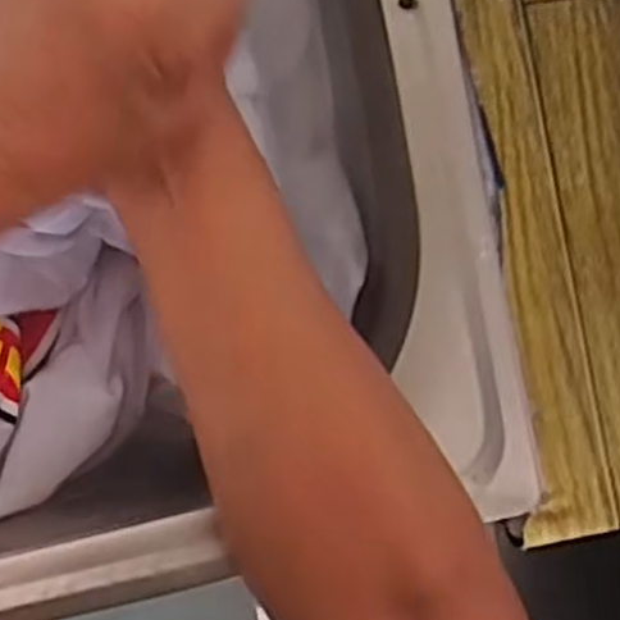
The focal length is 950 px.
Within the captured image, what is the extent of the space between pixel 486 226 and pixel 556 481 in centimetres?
10.7

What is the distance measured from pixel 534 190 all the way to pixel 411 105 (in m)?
0.062

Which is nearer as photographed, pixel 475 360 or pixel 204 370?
pixel 204 370

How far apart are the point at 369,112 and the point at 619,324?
0.441 ft

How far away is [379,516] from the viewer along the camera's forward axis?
1.061ft

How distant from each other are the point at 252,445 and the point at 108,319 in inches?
3.93

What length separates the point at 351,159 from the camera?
0.431 m

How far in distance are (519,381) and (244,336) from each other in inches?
5.09

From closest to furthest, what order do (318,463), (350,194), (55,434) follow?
(318,463) → (55,434) → (350,194)

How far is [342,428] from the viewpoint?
1.073 ft

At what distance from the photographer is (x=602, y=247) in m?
0.413

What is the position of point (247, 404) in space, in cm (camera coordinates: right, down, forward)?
(-2.2, 3.2, 33.2)

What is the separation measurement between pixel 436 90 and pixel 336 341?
0.393 feet

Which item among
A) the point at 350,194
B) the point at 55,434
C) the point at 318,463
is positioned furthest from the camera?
the point at 350,194

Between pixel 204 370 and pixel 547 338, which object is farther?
pixel 547 338

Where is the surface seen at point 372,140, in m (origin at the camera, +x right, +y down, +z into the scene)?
(0.027, -0.073, 0.413)

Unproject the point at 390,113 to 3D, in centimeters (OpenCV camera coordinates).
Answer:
(3.3, -8.1, 39.5)

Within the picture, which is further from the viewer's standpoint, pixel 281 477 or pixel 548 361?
pixel 548 361

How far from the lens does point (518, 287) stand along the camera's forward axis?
40.5cm

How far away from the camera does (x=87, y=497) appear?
1.325 ft

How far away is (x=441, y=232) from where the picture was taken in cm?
39.3

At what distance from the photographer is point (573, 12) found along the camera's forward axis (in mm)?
403

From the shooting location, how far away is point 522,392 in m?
0.404
